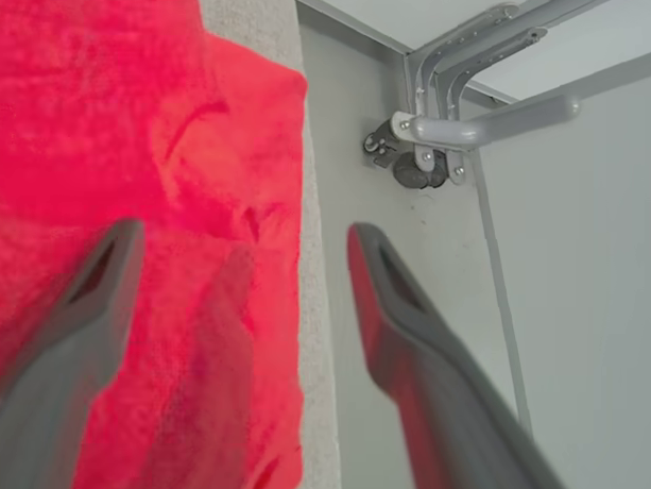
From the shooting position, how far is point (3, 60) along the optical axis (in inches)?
3.87

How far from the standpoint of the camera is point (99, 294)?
0.251 feet

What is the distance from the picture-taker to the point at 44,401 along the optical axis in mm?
61

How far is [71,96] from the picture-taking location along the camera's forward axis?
0.107 m
